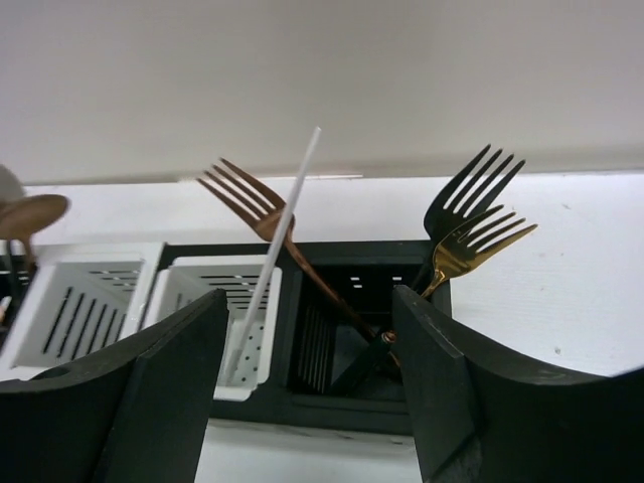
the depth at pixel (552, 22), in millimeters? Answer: The camera is 267 millimeters from pixel (552, 22).
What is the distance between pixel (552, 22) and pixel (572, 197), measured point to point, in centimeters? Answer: Around 16.3 centimeters, point to point.
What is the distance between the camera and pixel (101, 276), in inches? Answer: Somewhere near 11.9 inches.
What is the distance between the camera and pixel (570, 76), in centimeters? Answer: It's about 30.2 centimeters away.
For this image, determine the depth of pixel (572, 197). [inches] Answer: Looks like 14.3 inches.
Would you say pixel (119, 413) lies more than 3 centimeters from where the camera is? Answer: yes
